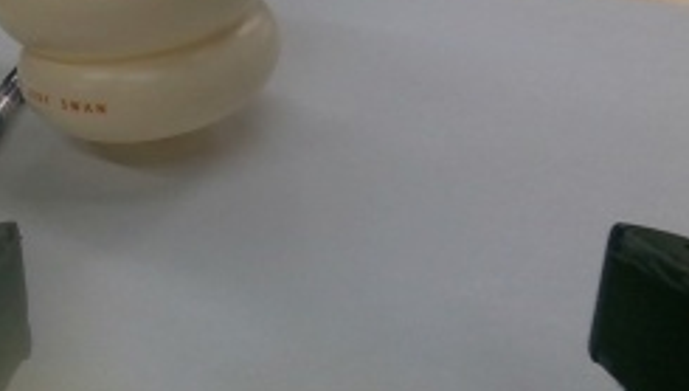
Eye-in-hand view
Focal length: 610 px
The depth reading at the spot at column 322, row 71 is 0.30 m.
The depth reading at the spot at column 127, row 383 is 0.16 m.
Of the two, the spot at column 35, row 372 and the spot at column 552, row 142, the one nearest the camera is the spot at column 35, row 372.
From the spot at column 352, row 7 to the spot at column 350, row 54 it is 0.06 m.
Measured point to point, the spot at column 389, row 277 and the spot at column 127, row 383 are 0.08 m apart.
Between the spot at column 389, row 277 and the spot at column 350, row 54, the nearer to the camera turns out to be the spot at column 389, row 277.
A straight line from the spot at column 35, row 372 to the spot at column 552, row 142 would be 0.21 m long.
